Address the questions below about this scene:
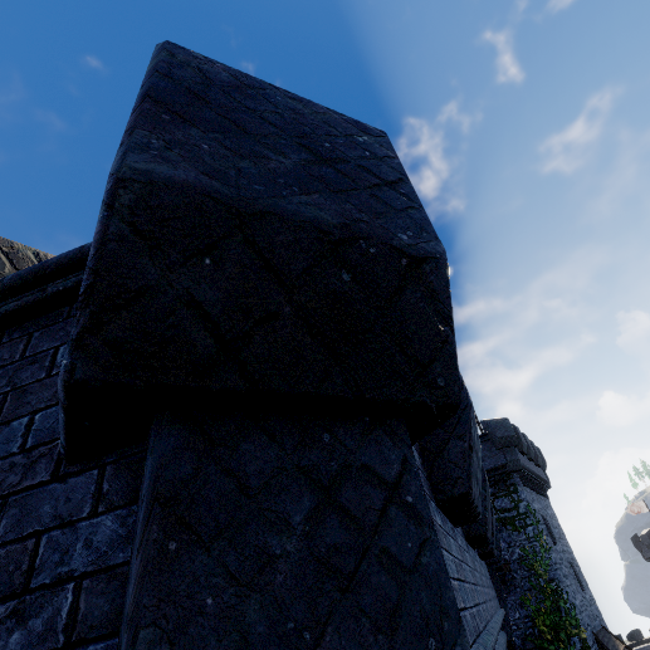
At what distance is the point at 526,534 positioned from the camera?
77.2 feet

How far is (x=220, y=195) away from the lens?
54.6 inches

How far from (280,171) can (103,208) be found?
682 millimetres

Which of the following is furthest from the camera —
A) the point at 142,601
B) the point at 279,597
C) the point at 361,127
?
the point at 361,127

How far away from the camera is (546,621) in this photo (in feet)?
70.5

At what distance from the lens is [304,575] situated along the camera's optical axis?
3.67ft

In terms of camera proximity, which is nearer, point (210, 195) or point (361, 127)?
point (210, 195)

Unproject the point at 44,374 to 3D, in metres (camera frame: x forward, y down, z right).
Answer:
(1.75, 0.19, -1.14)

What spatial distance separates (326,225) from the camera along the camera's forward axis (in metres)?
1.55

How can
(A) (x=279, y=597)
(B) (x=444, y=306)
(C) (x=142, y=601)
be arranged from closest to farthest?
1. (C) (x=142, y=601)
2. (A) (x=279, y=597)
3. (B) (x=444, y=306)

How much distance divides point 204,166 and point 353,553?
1.34 m

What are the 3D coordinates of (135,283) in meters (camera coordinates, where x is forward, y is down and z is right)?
(1.20, -0.13, -0.54)

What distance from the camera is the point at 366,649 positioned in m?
1.08

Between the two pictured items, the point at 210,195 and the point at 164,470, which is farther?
the point at 210,195

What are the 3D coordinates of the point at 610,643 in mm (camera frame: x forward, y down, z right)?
(23144, 17828, 16247)

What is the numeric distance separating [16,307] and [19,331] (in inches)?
4.6

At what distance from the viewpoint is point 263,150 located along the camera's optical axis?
1673mm

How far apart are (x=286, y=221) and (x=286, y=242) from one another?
0.08 meters

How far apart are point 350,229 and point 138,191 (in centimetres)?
76

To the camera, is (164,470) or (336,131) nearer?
(164,470)

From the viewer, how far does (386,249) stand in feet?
5.41

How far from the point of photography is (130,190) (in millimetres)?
1256

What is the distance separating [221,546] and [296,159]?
1.46 meters
